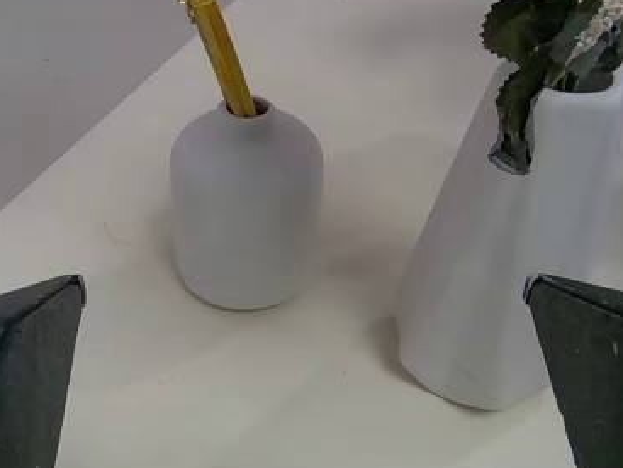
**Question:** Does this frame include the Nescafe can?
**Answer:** nope

